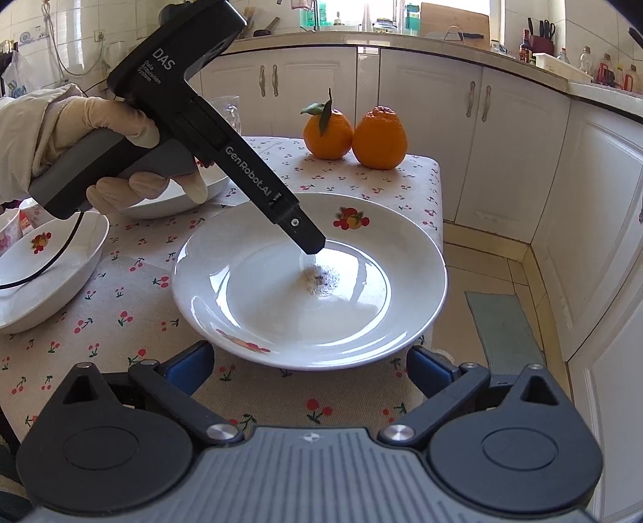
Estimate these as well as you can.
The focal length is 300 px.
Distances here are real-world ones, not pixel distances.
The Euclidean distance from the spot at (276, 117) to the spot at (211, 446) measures 1.324 metres.
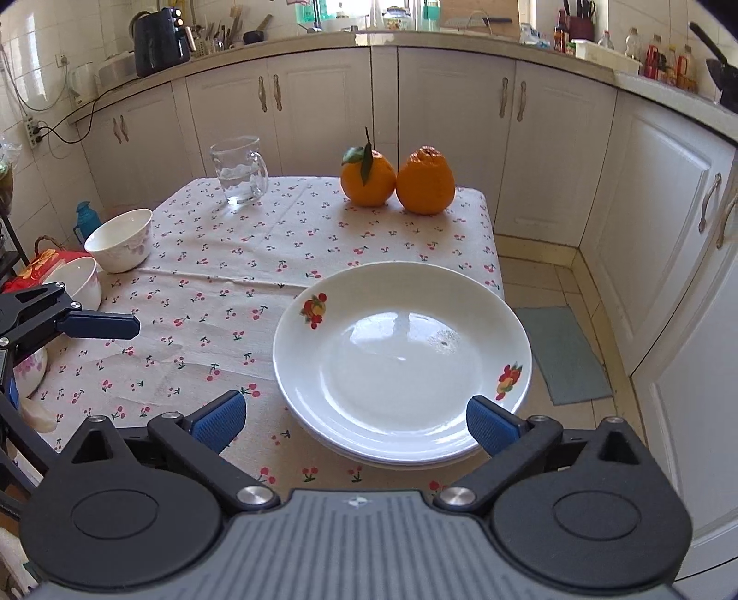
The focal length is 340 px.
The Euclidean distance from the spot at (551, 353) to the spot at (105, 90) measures 2.257 metres.
